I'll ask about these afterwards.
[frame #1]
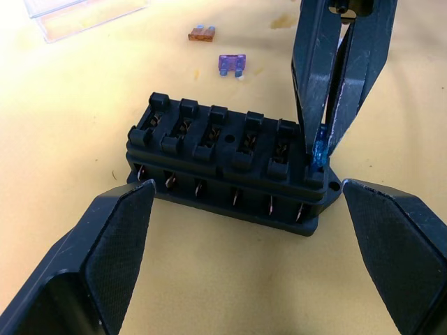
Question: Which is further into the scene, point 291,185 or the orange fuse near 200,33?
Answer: the orange fuse near 200,33

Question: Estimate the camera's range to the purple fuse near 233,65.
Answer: 7.8 inches

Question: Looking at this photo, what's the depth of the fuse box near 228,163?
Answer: 4.8 inches

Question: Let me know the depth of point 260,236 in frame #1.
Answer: 5.3 inches

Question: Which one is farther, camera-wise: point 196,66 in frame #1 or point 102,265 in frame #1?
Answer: point 196,66 in frame #1

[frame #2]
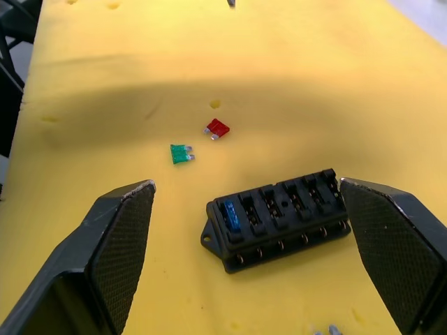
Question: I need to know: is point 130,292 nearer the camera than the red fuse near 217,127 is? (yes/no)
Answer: yes

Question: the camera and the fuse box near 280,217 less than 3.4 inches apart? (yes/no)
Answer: no

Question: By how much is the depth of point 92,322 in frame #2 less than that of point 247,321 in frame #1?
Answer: 2.0 inches

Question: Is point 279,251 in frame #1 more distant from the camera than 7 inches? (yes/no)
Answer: no

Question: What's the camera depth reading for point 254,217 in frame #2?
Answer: 7.3 inches

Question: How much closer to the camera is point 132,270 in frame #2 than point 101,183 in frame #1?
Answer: 2.9 inches

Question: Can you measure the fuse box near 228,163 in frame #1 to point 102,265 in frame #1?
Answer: 2.8 inches

